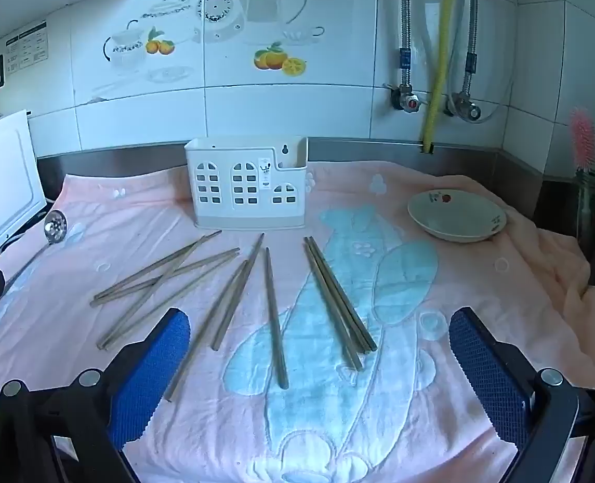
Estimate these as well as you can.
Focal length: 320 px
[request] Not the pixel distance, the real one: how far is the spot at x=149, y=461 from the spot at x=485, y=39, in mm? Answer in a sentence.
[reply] distance from the spot at x=149, y=461 to the spot at x=485, y=39 is roughly 839 mm
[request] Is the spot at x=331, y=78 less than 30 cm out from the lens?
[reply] no
